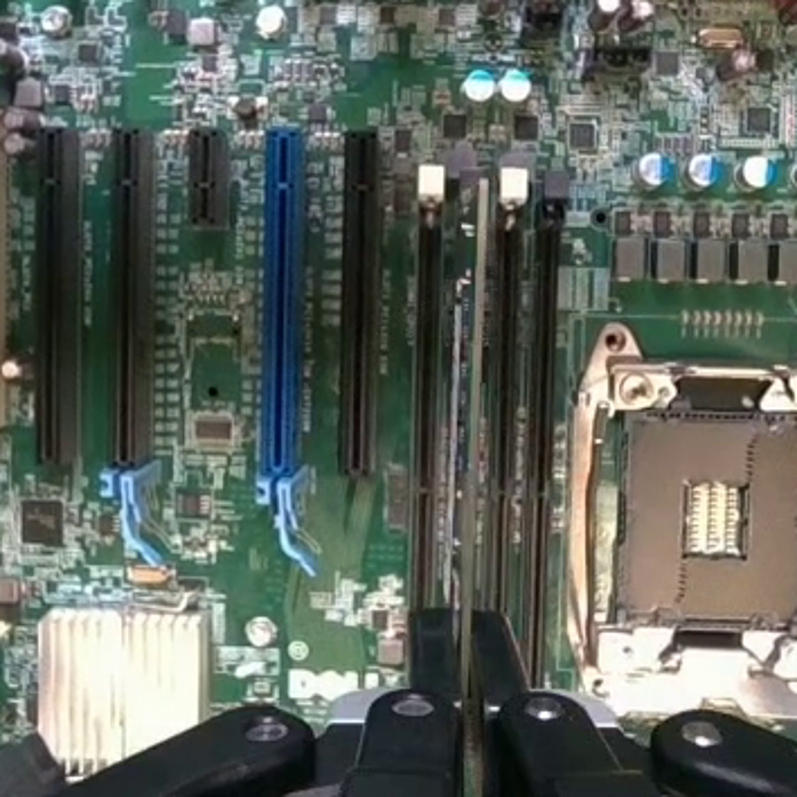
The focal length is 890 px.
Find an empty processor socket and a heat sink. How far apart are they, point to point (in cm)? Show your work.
Empty processor socket: pixel (717, 505), depth ≈ 23.6 cm
Heat sink: pixel (122, 676), depth ≈ 23.6 cm
Offset across the image ≈ 16.5 cm
Depth offset = 23.6 − 23.6 = 0.0 cm
Distance = √(offset across the image² + depth offset²) = √(16.5² + 0.0²) = 16.5 cm
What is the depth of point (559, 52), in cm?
23.5
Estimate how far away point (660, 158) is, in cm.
22.7
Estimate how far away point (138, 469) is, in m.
0.235
